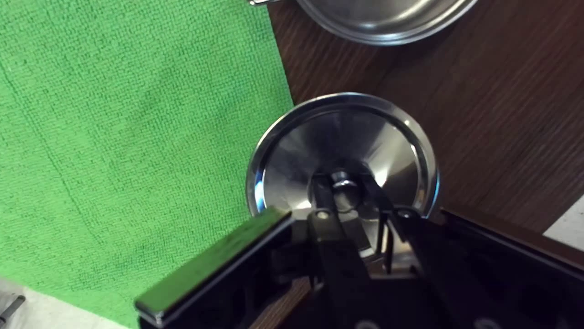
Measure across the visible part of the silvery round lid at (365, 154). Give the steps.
Actual size ≈ 9.3 cm
Edges: (251, 158), (433, 153)
Size in pixels = √((433 − 251)² + (158 − 153)²) = 182 px
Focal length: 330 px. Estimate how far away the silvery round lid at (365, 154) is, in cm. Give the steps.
Distance from the camera = focal length × actual size ÷ size in pixels = 330 × 9.3 ÷ 182 = 16.9 cm
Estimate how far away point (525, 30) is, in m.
0.176
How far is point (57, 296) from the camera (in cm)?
24.3
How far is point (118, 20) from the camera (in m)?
0.174
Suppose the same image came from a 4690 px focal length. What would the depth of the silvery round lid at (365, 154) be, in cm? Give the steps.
Distance from the camera = focal length × actual size ÷ size in pixels = 4690 × 9.3 ÷ 182 = 239.7 cm
